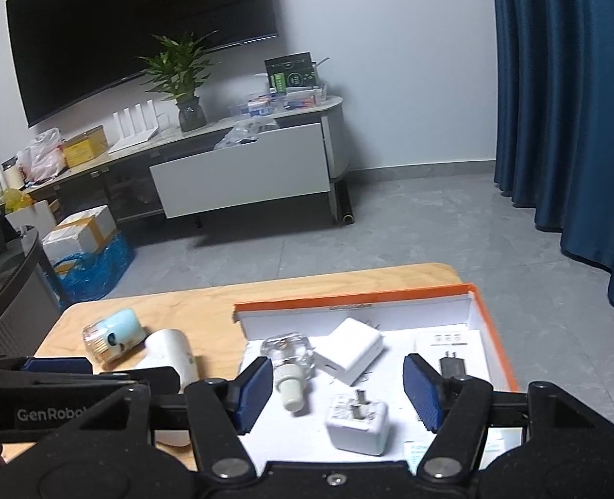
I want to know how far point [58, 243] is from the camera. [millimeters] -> 1130 mm from the camera.
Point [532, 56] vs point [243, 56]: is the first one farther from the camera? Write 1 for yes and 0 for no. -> 0
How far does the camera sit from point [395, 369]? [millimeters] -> The camera is 296 mm from point [395, 369].
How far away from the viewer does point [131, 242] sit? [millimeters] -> The camera is 1550 mm from point [131, 242].
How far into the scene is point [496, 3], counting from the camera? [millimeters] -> Its depth is about 1022 mm.
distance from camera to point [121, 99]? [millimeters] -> 1425 mm or so.
